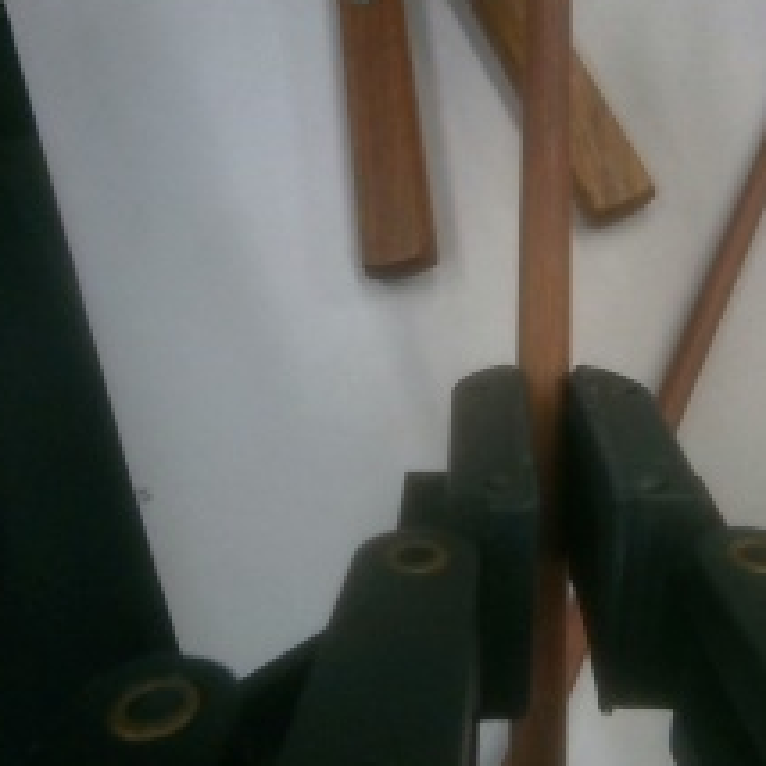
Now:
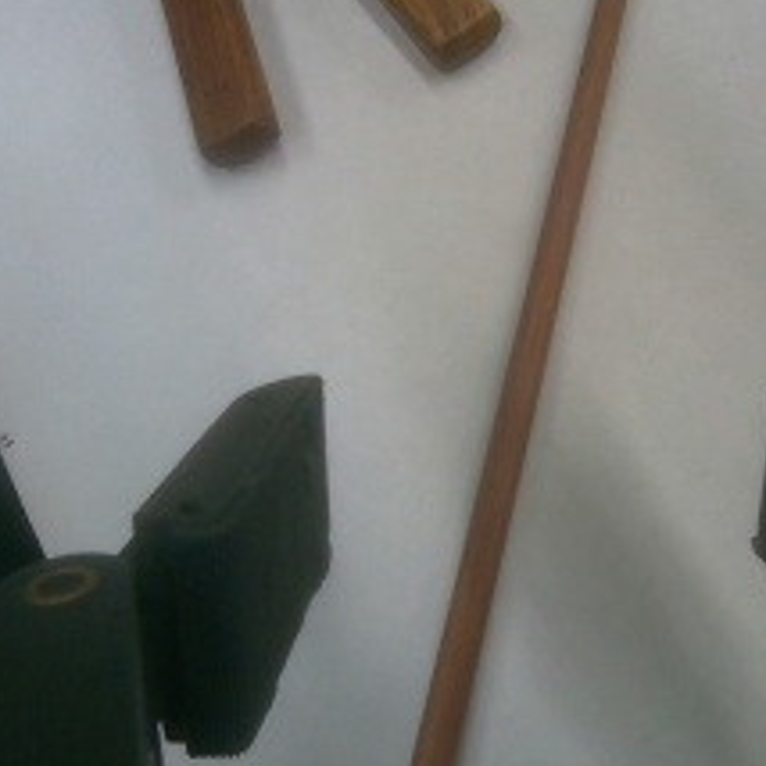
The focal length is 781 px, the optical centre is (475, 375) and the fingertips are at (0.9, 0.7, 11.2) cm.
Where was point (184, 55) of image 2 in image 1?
[361, 173]
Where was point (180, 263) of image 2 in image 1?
[324, 359]
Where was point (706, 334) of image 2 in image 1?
out of view
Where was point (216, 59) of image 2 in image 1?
[392, 188]
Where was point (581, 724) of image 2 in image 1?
out of view
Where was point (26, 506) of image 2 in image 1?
[157, 561]
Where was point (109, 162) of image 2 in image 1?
[271, 250]
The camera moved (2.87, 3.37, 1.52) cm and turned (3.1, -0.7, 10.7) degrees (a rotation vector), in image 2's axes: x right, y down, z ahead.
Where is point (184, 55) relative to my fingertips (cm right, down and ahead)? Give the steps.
Same point in image 1: (361, 173)
Lens distortion: small
Without the rotation = (361, 173) rotated by (-3.1, 0.7, -10.7) degrees = (341, 241)
Parallax in y = 241 − 55 = 186 px
Pixels from centre = 241 − 375 = -134 px
Depth = (focal length × move down − pixels from centre × move ahead) / parallax = (781 × 3.37 − (-134) × 1.52) / 186 = (2631.97 − (-203.68)) / 186 = 2835.65 / 186 = 15.2 cm
Right of the camera = (x − centre x) × depth / focal length = (184 − 475) × 15.2 / 781 = -5.7 cm
Down from the camera = (y − centre y) × depth / focal length = (55 − 375) × 15.2 / 781 = -6.2 cm
Offset = (right, down, depth) − fingertips = (-5.7, -6.2, 15.2) − (0.9, 0.7, 11.2) = (-6.6, -6.9, 4.0) cm
Between the fingers? no
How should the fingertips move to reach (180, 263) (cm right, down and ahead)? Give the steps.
Same point in image 1: (324, 359)
Lens distortion: small
Without the rotation = (324, 359) rotated by (-3.1, 0.7, -10.7) degrees = (337, 428)
Parallax in y = 428 − 263 = 165 px
Pixels from centre = 428 − 375 = 53 px
Depth = (focal length × move down − pixels from centre × move ahead) / parallax = (781 × 3.37 − 53 × 1.52) / 165 = (2631.97 − 80.56) / 165 = 2551.41 / 165 = 15.5 cm
Right of the camera = (x − centre x) × depth / focal length = (180 − 475) × 15.5 / 781 = -5.9 cm
Down from the camera = (y − centre y) × depth / focal length = (263 − 375) × 15.5 / 781 = -2.2 cm
Offset = (right, down, depth) − fingertips = (-5.9, -2.2, 15.5) − (0.9, 0.7, 11.2) = (-6.8, -2.9, 4.3) cm
Between the fingers? no
